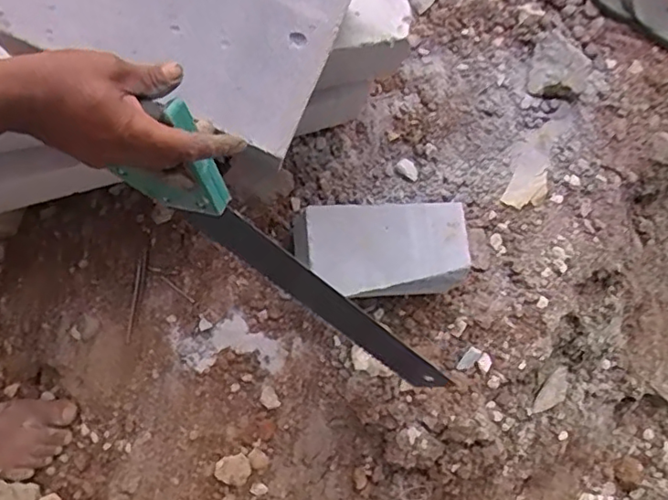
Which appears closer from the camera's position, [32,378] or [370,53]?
[370,53]

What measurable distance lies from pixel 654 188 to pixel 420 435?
0.577 meters

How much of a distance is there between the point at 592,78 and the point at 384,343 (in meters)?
0.615

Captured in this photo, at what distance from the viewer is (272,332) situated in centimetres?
78.4

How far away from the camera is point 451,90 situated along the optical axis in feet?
3.039

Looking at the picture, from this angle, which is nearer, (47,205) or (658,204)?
(47,205)

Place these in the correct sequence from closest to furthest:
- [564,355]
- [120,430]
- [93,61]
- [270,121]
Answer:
[93,61] < [270,121] < [120,430] < [564,355]

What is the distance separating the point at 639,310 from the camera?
1.032 m

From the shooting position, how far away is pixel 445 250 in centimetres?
72.3

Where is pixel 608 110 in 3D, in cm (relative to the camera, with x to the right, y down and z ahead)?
(45.6, -23.3, 97.8)

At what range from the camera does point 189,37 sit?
513 mm

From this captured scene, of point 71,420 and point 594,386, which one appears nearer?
point 71,420

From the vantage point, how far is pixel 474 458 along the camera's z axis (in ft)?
2.822

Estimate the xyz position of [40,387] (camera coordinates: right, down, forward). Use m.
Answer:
(-0.412, 0.193, 0.830)

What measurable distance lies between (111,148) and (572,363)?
816 mm

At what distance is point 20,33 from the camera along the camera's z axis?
48.8 centimetres

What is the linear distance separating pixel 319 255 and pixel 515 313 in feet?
1.088

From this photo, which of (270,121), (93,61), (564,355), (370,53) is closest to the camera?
(93,61)

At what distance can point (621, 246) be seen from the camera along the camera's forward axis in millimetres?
913

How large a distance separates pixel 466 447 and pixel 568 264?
0.310m

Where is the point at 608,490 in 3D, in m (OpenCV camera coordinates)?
(0.491, 0.430, 1.048)

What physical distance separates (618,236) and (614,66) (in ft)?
1.021

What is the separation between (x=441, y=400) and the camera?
81.2 cm
